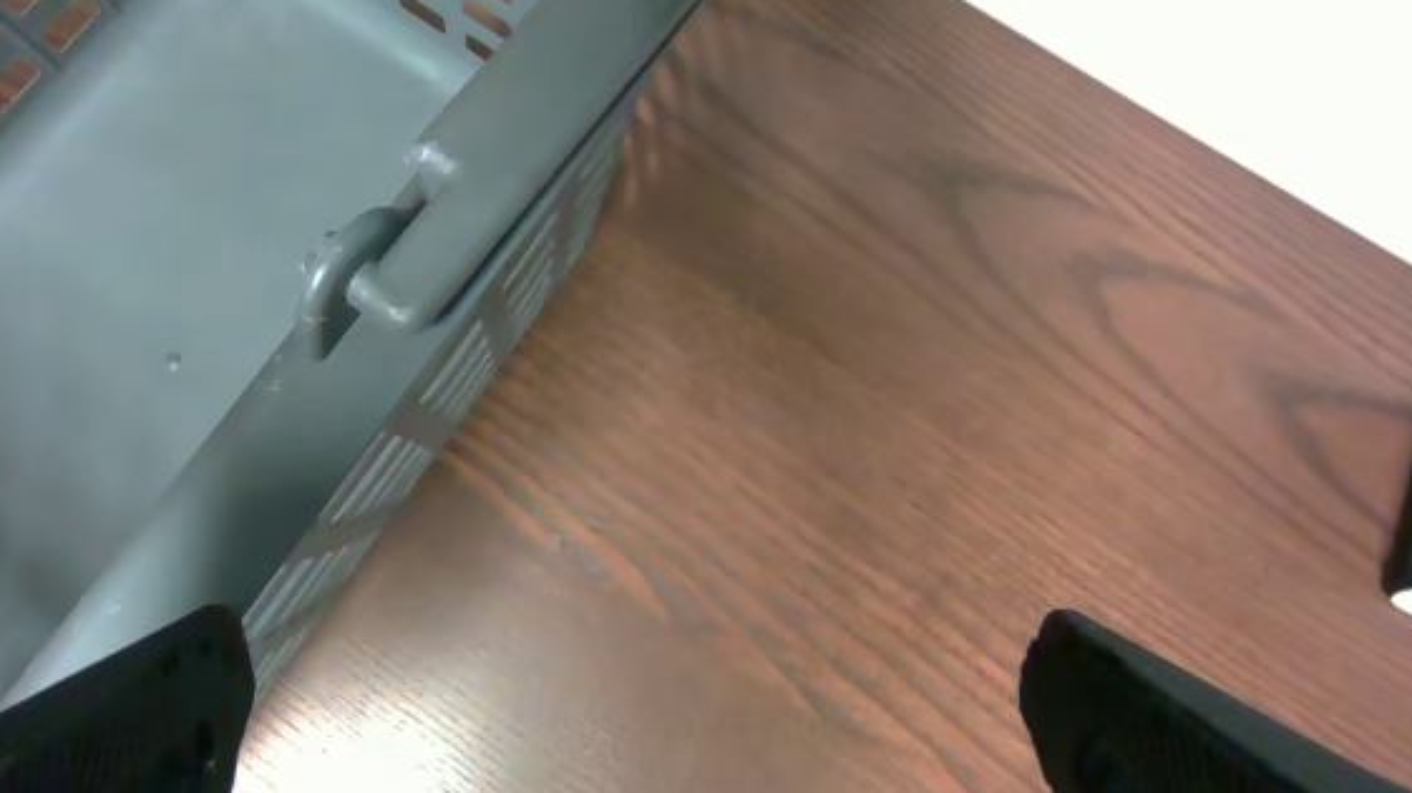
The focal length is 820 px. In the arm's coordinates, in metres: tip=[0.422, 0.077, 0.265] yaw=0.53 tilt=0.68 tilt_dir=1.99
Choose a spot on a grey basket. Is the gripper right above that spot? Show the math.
Grey basket: at (157, 99)
Where the gripper would land: (574, 579)
Error right in the image: about -0.204 m
Error up in the image: about 0.219 m
Image right, in the arm's axes = (cos(yaw), sin(yaw)) = (cos(0.53), sin(0.53)) = (0.863, 0.506)
Image up, in the arm's axes = (-sin(yaw), cos(yaw)) = (-0.506, 0.863)
Move = error right * image right + error up * image up = -0.204 * (0.863, 0.506) + 0.219 * (-0.506, 0.863) = (-0.287, 0.086) m
New position = tip + move = (0.422, 0.077) + (-0.287, 0.086) = (0.135, 0.163) m
Distance to move = sqrt((-0.287)^2 + 0.086^2) = 0.300 m
Lined up (within 0.02 m)? 0.300 >= 0.02, so no
